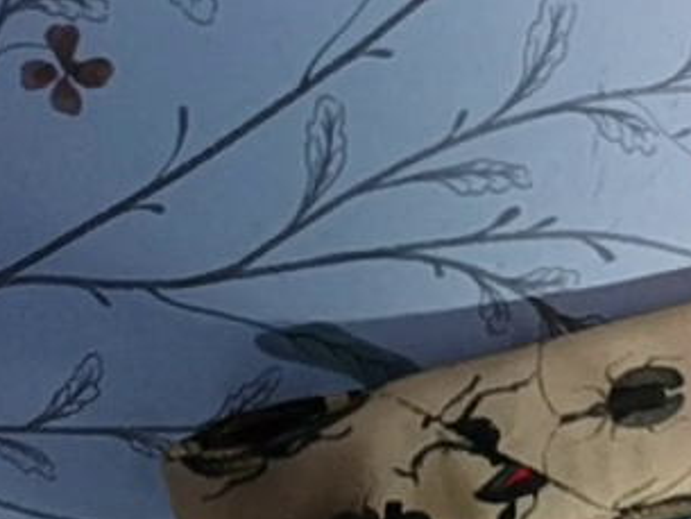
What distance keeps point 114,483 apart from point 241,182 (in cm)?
5.3

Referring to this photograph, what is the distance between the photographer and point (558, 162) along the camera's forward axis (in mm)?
112

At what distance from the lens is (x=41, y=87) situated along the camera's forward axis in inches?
3.93

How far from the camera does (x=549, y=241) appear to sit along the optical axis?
4.53 inches

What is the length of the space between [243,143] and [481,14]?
3.8 centimetres

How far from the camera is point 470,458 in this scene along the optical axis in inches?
4.29

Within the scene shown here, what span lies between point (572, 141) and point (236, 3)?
5.3 cm

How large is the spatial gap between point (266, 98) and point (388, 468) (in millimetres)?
53

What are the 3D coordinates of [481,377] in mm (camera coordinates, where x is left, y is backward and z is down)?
(-19, -110, 17)

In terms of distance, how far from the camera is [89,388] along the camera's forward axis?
0.369 ft

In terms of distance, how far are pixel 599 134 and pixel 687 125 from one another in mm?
16

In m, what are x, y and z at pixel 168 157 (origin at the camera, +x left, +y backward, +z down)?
(0.025, -0.105, -0.014)

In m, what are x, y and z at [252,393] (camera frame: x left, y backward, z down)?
(0.014, -0.116, 0.020)

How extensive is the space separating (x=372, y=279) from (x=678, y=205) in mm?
51

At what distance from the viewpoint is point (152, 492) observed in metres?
0.119

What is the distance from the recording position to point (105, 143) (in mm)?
103

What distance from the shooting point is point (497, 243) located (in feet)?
0.374

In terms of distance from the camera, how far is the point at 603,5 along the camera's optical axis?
10.6 cm
